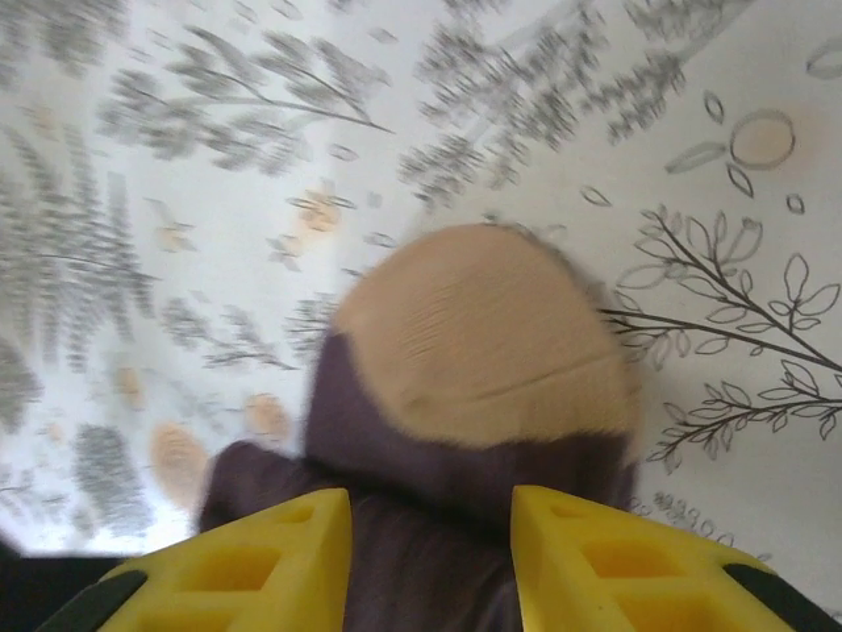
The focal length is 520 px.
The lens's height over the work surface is 10.5cm.
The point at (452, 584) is 2.5cm above the work surface.
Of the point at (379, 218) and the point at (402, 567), the point at (402, 567) is higher.
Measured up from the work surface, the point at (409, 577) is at 2.7cm.
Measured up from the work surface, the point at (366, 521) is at 2.2cm.
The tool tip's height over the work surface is 3.4cm.
